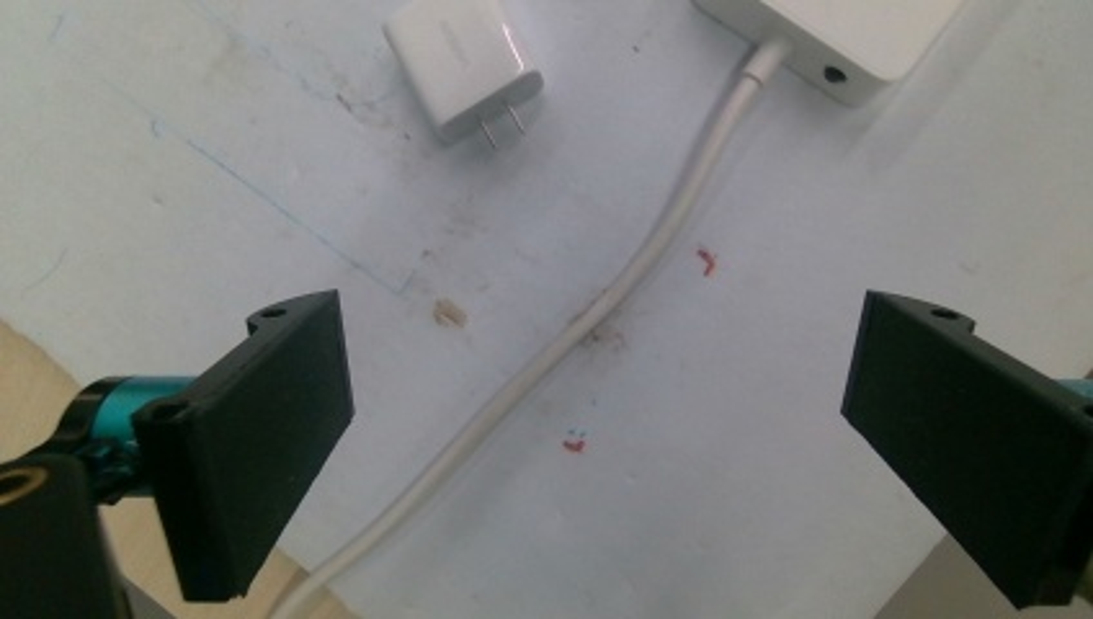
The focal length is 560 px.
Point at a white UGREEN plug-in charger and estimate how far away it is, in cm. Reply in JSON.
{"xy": [452, 39], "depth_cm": 21.2}
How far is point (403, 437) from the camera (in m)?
0.25
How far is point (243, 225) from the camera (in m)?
0.26
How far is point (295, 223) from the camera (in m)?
0.25
